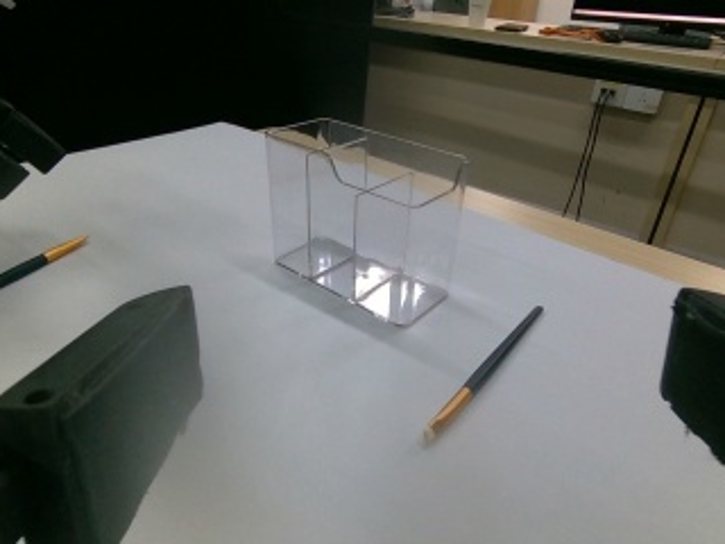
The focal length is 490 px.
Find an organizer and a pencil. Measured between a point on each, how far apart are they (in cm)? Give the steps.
Organizer: pixel (384, 223), depth ≈ 28.8 cm
Pencil: pixel (12, 275), depth ≈ 33.8 cm
Difference in the image plane ≈ 25.9 cm
Depth difference = 33.8 - 28.8 = 5.0 cm
Total distance = sqrt(difference in the image plane^2 + depth difference^2) = sqrt(25.9^2 + 5.0^2) = 26.4 cm
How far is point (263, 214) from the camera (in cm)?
45.0
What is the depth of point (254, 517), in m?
0.203
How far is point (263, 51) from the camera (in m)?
1.086
